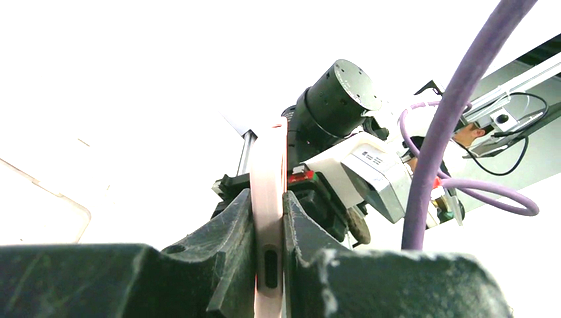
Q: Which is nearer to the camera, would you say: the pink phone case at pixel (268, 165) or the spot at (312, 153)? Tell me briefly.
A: Looks like the pink phone case at pixel (268, 165).
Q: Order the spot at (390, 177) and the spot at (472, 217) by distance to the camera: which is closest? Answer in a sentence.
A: It looks like the spot at (390, 177) is nearer.
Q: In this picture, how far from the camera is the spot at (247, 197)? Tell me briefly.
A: Looks like 5.0 inches.
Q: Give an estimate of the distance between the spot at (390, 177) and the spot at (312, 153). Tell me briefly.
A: Around 4.1 inches.
